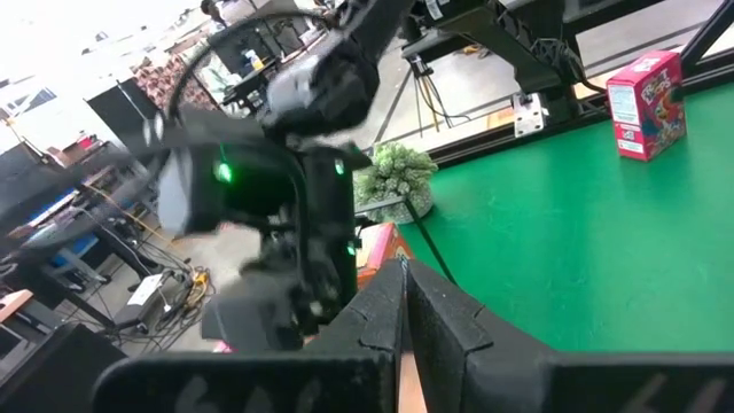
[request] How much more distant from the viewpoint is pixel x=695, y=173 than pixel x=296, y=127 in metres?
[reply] Close to 0.20 m.
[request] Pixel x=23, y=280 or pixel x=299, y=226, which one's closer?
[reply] The nearer one is pixel x=299, y=226.
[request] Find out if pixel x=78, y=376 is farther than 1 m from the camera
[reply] yep
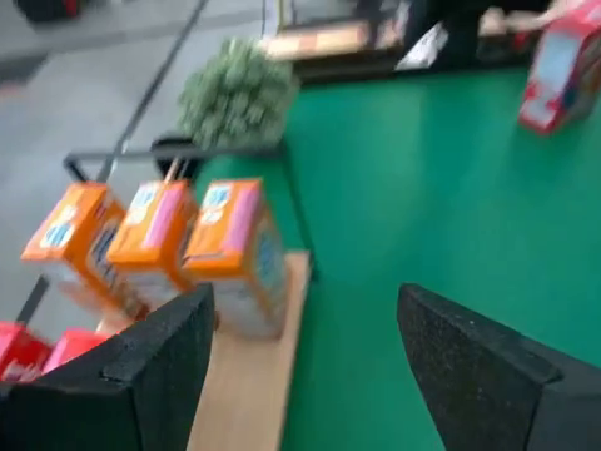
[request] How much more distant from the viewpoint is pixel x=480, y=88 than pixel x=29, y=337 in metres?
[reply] Close to 0.30 m.
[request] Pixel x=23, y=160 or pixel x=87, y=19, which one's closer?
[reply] The nearer one is pixel x=23, y=160.
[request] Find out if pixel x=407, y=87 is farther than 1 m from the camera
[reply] nope
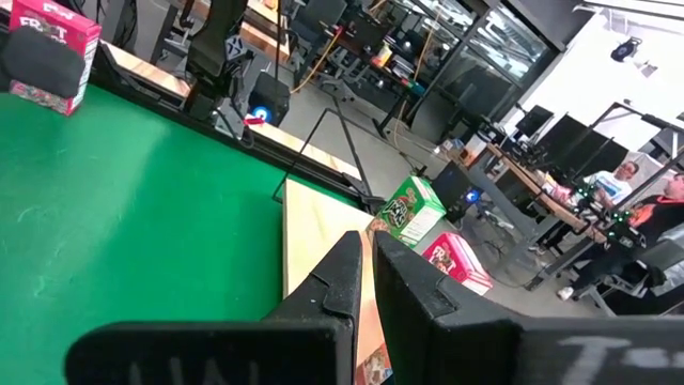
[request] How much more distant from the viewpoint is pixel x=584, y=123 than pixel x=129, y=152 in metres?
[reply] Close to 3.30 m.
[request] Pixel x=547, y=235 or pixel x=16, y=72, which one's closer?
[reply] The nearer one is pixel x=16, y=72.
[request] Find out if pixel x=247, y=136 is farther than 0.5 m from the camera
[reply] yep
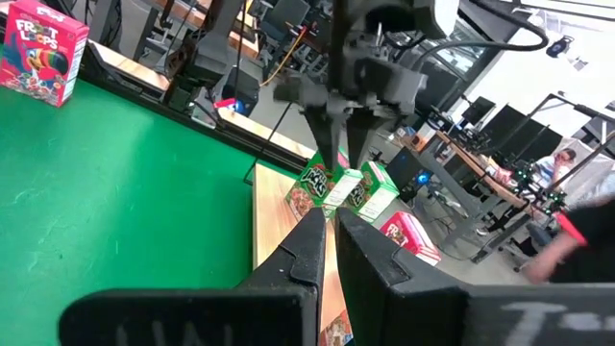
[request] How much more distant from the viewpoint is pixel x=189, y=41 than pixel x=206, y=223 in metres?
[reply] Close to 0.10 m.
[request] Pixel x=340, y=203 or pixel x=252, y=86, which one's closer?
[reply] The nearer one is pixel x=340, y=203.
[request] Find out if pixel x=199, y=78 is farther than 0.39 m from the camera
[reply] yep
